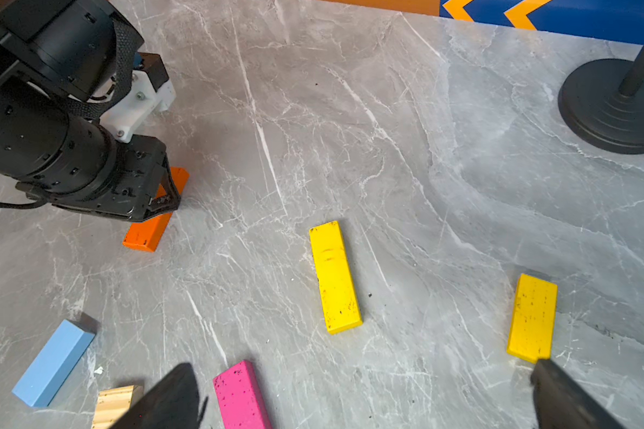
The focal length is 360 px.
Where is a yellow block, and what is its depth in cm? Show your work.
Pixel: (328, 244)
Edge pixels: (320, 225), (345, 329)
Apparent size = sqrt((345 - 320)**2 + (329 - 225)**2) = 107 px
Physical size ~ 9.1 cm
Depth = focal length * physical size / apparent size = 360 * 9.1 / 107 = 30.6 cm
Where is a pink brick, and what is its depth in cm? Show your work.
Pixel: (245, 417)
Edge pixels: (222, 418), (263, 405)
Apparent size = sqrt((263 - 222)**2 + (418 - 405)**2) = 43 px
Physical size ~ 3.3 cm
Depth = focal length * physical size / apparent size = 360 * 3.3 / 43 = 27.6 cm
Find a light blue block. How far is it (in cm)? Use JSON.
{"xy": [68, 343], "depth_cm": 32.3}
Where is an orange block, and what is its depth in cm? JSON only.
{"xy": [144, 234], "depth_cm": 37.0}
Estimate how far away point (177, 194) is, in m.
0.39
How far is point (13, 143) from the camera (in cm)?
22.2
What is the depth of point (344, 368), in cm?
29.9
